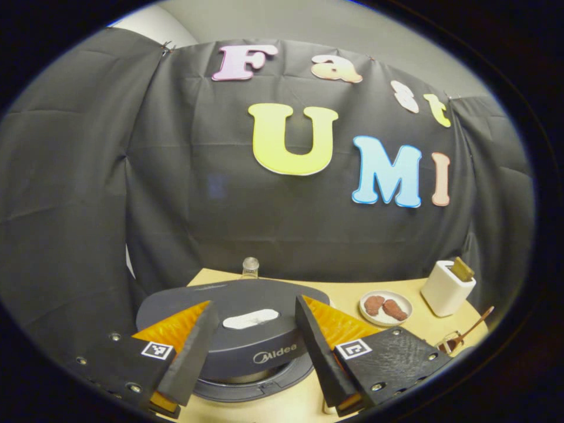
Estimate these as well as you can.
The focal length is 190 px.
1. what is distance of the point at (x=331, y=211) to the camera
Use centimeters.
71.3 cm
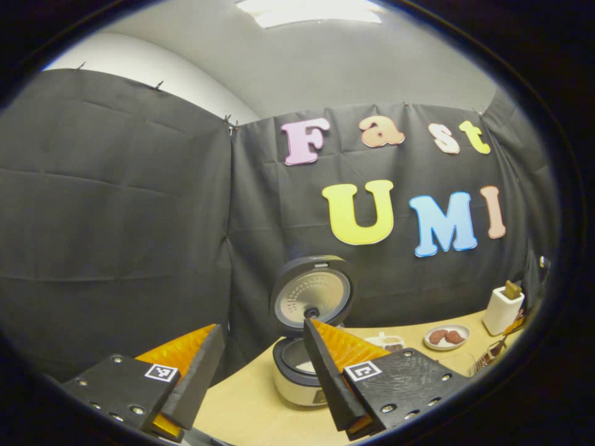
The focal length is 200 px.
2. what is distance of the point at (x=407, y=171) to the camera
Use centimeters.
87.3 cm
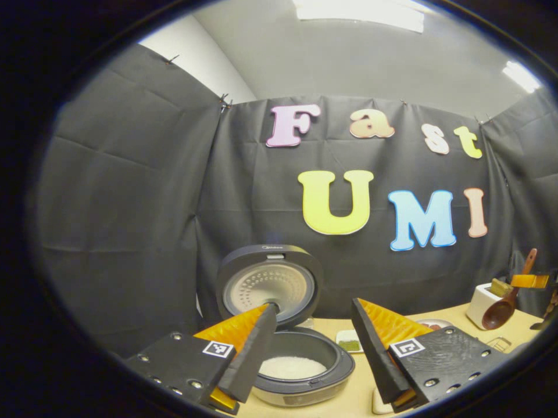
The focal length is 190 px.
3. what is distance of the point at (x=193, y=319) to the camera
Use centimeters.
71.6 cm
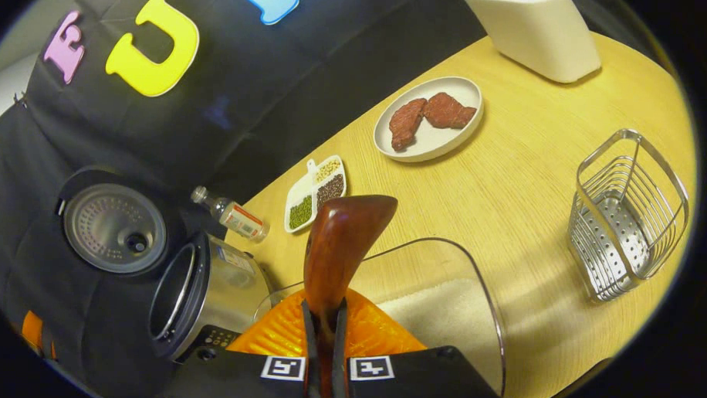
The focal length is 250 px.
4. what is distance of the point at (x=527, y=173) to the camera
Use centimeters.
23.4 cm
